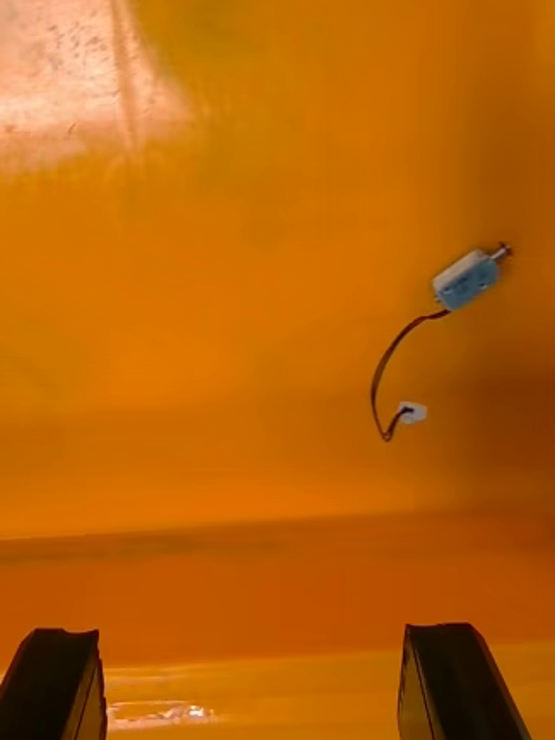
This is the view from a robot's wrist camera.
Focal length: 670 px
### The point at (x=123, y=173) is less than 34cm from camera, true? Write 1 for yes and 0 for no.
1

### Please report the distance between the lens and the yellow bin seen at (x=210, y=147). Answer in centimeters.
21.7cm

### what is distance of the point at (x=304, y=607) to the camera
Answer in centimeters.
23.5cm

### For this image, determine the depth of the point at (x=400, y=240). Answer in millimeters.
228mm

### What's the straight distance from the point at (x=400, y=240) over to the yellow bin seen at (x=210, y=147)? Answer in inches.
2.8in

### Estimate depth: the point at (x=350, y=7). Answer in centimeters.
20.0cm

